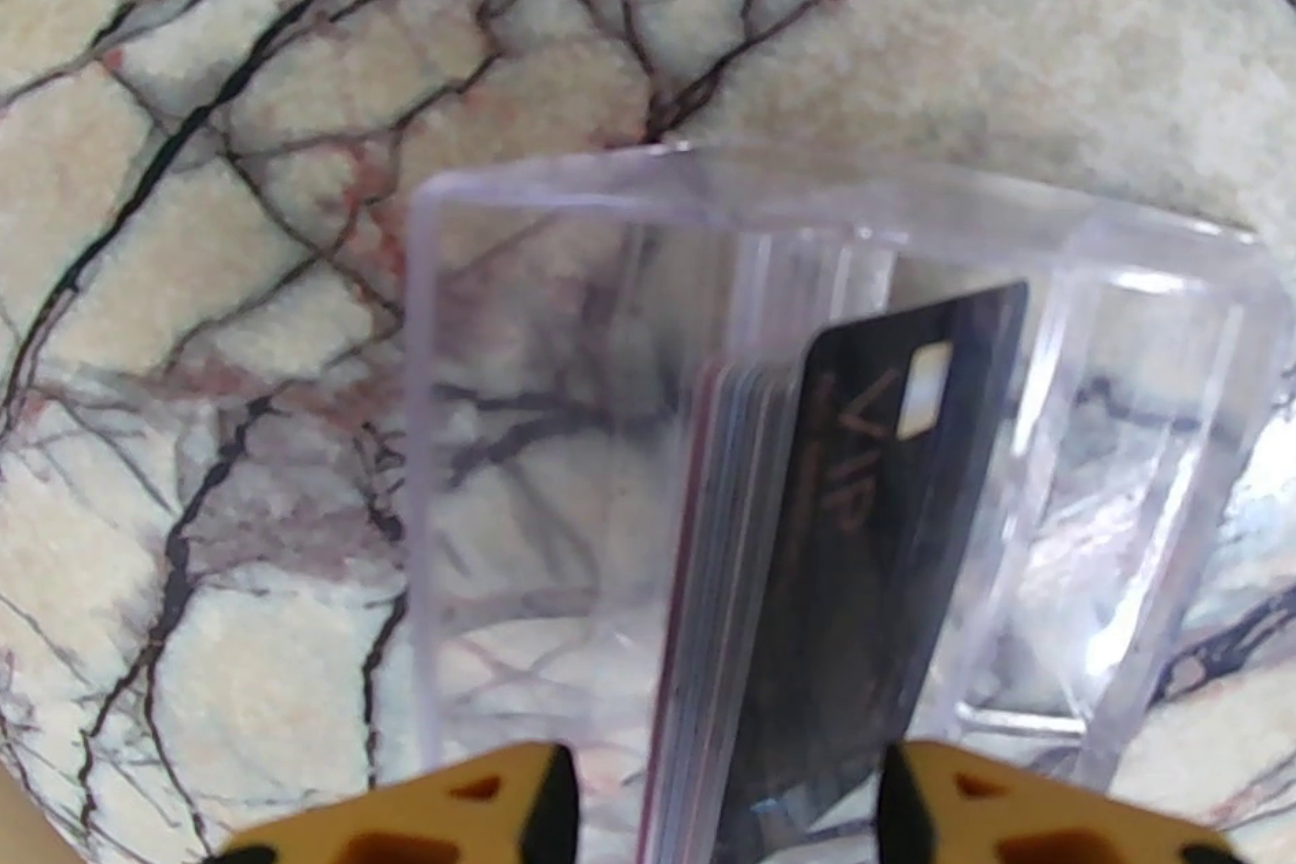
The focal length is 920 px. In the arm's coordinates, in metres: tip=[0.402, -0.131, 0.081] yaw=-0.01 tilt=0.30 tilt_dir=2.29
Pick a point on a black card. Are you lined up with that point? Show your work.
Black card: at (898, 394)
Spot straight below the gripper: (694, 708)
Offset right in the picture: about 0.020 m
Offset up in the picture: about 0.033 m
Picture right, in the arm's axes = (cos(yaw), sin(yaw)) = (cos(-0.01), sin(-0.01)) = (1.000, -0.010)
Picture up, in the arm's axes = (-sin(yaw), cos(yaw)) = (0.010, 1.000)
Move = offset right * picture right + offset up * picture up = 0.020 * (1.000, -0.010) + 0.033 * (0.010, 1.000) = (0.020, 0.033) m
New position = tip + move = (0.402, -0.131) + (0.020, 0.033) = (0.422, -0.098) m
Length of the move = sqrt(0.020^2 + 0.033^2) = 0.039 m
Lined up (within 0.02 m)? 0.039 >= 0.02, so no
